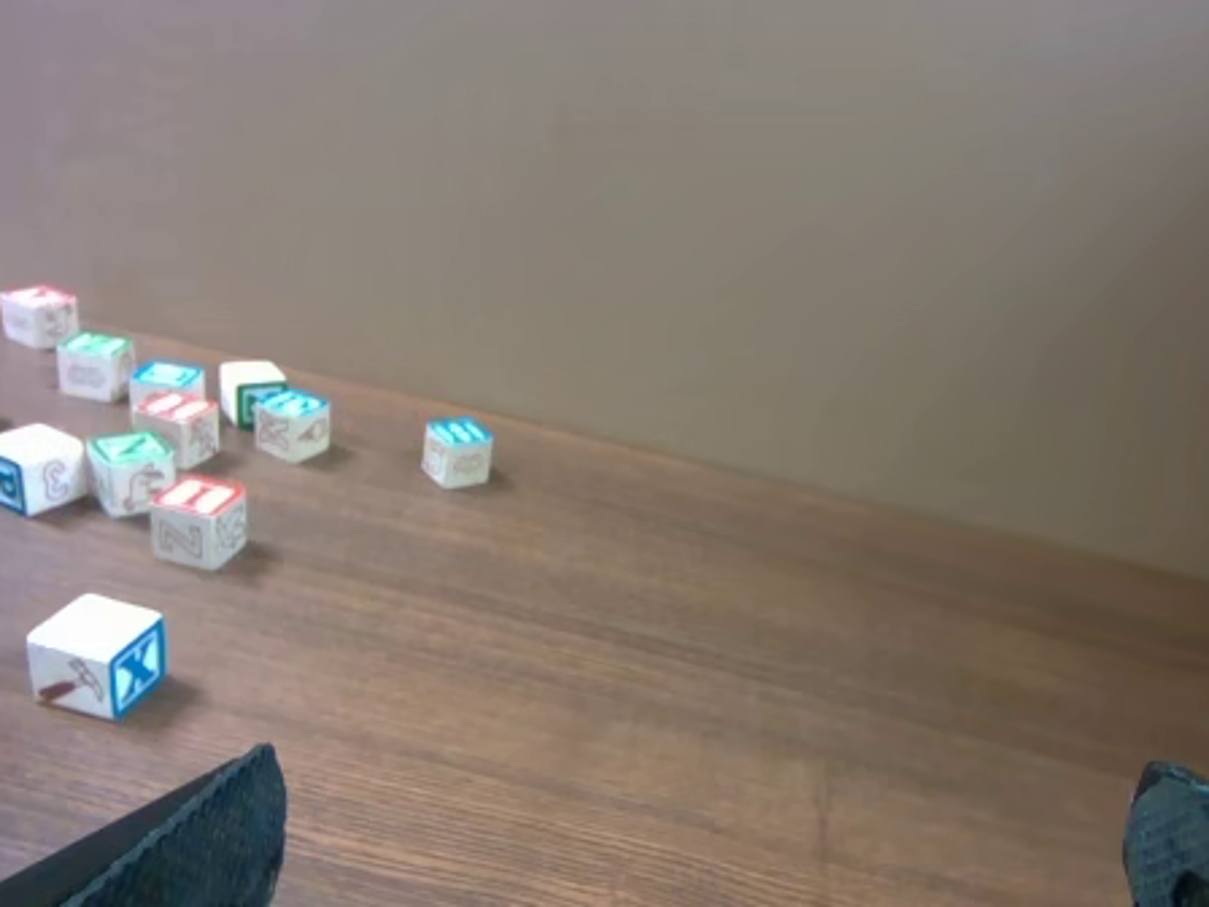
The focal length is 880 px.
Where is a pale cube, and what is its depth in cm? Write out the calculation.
Pixel: (101, 646)
Opposite edges: (82, 710), (111, 600)
Size in the image = √((111 - 82)² + (710 - 600)²) = 114 px
True size ≈ 3.9 cm
Distance = focal length × true size / size in the image = 880 × 3.9 / 114 = 30.1 cm
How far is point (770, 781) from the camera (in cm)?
36.2
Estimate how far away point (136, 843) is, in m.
0.071
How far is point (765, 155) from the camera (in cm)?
55.8
